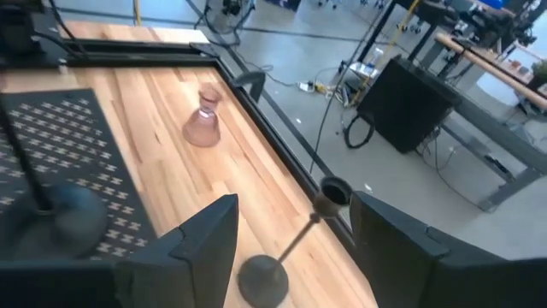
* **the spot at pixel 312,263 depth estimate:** 0.412 meters
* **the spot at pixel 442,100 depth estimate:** 1.996 meters
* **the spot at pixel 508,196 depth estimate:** 2.177 meters
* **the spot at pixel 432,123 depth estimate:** 2.094 meters
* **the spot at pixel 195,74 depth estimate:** 0.641 meters
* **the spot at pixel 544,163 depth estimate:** 2.050 meters
